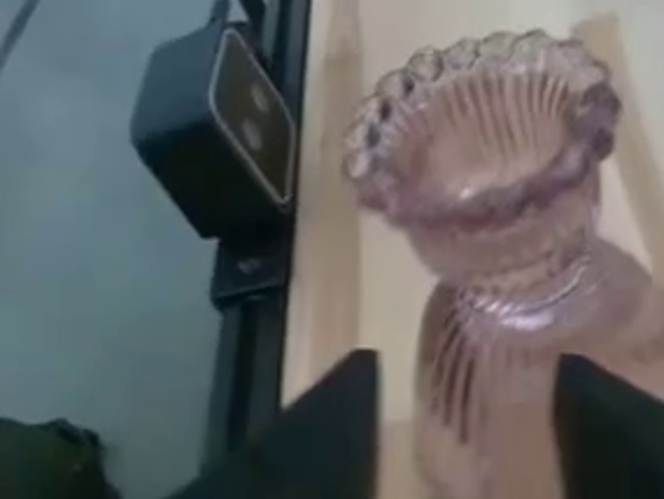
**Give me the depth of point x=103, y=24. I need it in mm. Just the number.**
2310

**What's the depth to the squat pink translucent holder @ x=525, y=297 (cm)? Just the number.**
11.1

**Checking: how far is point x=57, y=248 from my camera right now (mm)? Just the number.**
1669

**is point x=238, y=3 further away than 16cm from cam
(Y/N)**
Y

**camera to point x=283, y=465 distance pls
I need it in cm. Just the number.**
7.1

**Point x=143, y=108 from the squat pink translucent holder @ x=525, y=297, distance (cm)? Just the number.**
13.5

